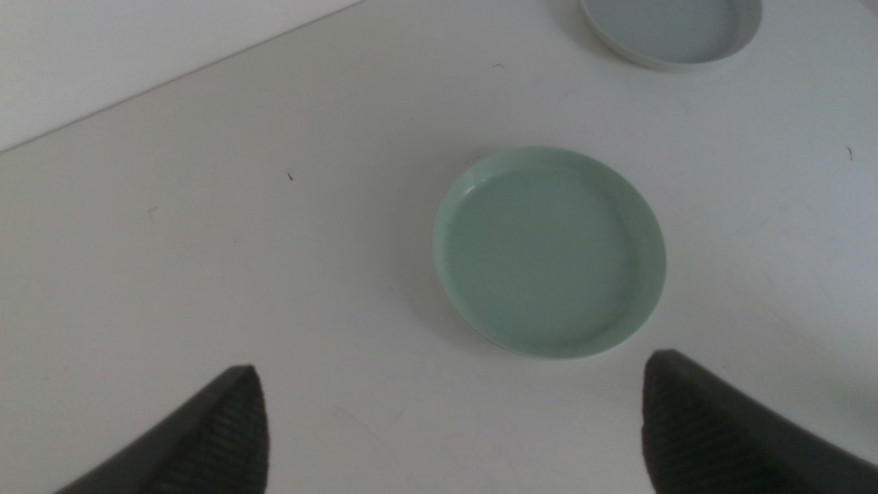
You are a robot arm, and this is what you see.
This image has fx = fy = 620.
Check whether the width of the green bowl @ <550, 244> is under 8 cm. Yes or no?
No

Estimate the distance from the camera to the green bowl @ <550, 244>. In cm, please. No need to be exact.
53 cm

